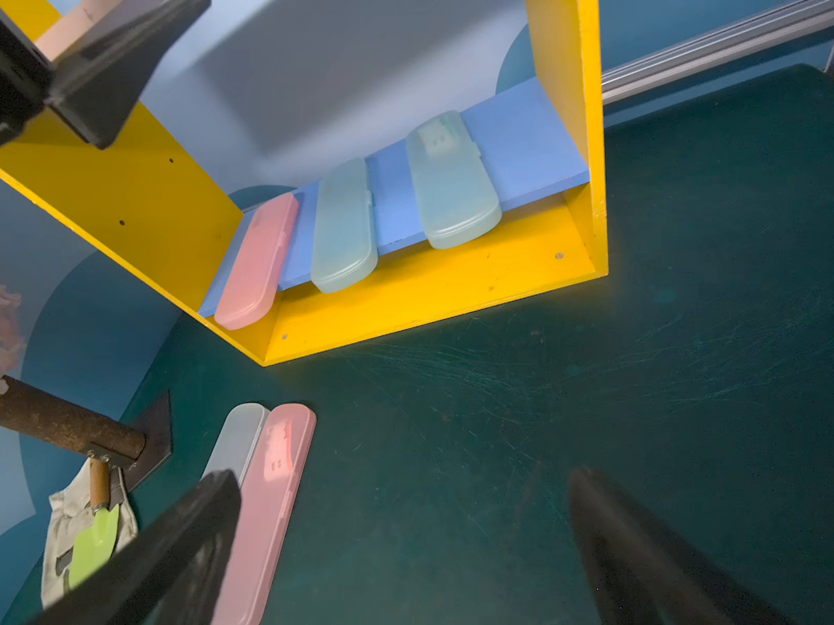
[request] Under 77 centimetres from my fingertips to the pink plastic case @ (246, 296)?
[a] No [b] Yes
[reply] b
